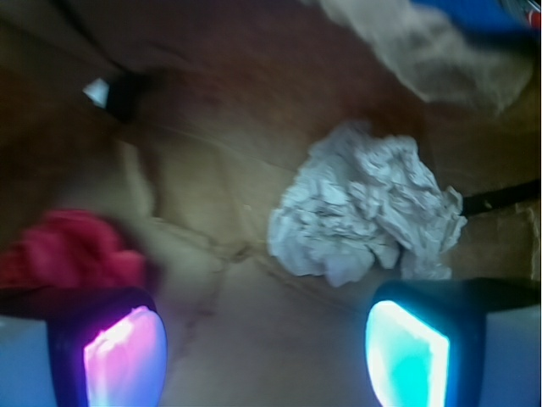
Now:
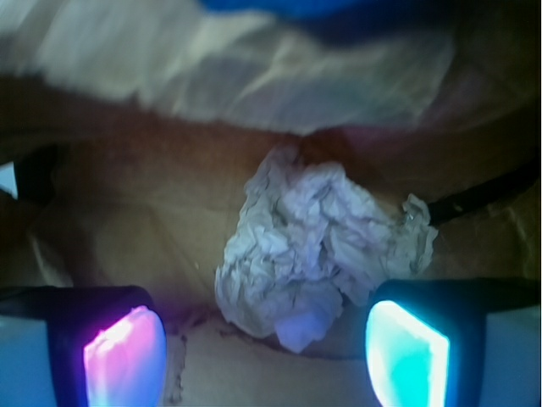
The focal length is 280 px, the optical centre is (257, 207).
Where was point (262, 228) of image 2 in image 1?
[326, 181]
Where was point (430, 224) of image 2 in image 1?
[461, 214]
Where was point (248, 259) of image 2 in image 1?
[303, 208]
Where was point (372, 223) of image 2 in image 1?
[427, 193]
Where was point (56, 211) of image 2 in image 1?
[134, 130]
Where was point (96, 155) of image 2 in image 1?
[185, 89]
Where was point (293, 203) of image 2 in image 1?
[368, 162]
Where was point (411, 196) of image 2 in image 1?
[450, 187]
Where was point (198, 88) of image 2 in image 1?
[393, 44]
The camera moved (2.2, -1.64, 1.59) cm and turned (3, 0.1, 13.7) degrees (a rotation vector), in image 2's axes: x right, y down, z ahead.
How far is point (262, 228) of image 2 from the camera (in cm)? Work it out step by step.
In image 1: (326, 181)
Lens distortion: small
Corrected for the turn = (326, 181) rotated by (-3, -0.1, -13.7) degrees = (319, 180)
Disparity in x = 319 - 262 = 57 px
Pixels from centre = 319 - 257 = 62 px
Depth = (focal length * move right - pixels from centre * move ahead) / disparity = (280 * 2.2 - 62 * 1.59) / 57 = (616 - 98.58) / 57 = 517.42 / 57 = 9.1 cm
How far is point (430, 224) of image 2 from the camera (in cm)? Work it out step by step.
In image 1: (461, 214)
Lens distortion: too large to triangulate
Depth by eye: about 9.3 cm
